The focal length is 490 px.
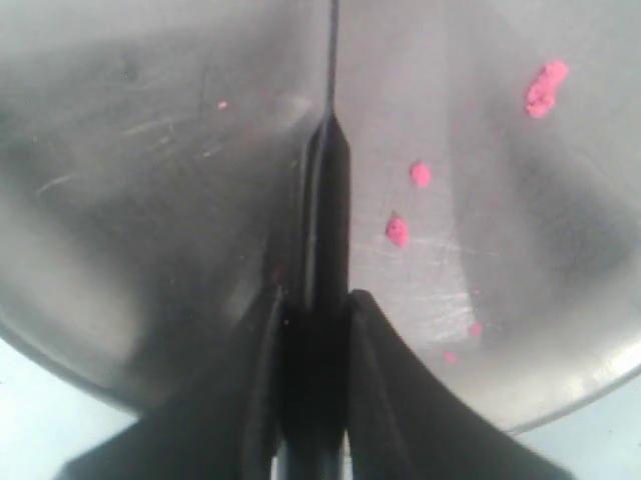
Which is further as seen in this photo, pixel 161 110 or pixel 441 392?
pixel 161 110

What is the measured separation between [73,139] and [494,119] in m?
0.104

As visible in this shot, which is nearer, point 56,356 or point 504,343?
point 56,356

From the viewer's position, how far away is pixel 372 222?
131 mm

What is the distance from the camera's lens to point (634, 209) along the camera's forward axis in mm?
148

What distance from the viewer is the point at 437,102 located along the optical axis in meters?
0.127

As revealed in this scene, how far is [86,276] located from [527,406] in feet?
0.422

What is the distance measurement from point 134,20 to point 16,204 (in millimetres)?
48

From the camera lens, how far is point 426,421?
7.0 cm

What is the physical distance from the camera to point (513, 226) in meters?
0.140

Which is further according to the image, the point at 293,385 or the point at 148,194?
the point at 148,194

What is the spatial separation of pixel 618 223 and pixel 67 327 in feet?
0.501

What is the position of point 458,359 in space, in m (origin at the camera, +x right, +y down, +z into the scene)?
(0.041, 0.041, 0.145)

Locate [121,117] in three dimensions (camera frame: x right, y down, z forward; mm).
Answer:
(-45, -23, 114)

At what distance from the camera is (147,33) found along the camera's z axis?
0.365ft

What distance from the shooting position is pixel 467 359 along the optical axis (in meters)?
0.146

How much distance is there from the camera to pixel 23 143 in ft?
0.360

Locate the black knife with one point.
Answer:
[326,230]
